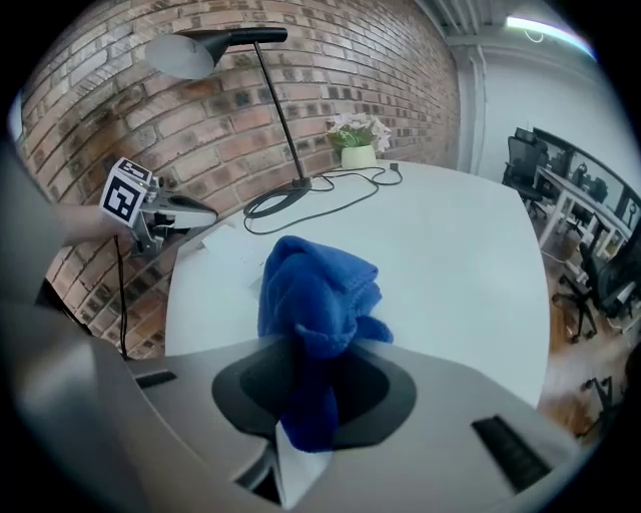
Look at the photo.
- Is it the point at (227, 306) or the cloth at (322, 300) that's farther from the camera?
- The point at (227, 306) is further away.
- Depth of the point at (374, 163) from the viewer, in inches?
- 18.4 in from the camera.
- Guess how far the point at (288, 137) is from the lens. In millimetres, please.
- It's roughly 326 mm from the lens.
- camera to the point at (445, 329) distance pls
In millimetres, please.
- It's about 92 mm away.
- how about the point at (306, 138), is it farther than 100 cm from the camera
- No.
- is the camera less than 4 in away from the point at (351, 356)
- Yes.
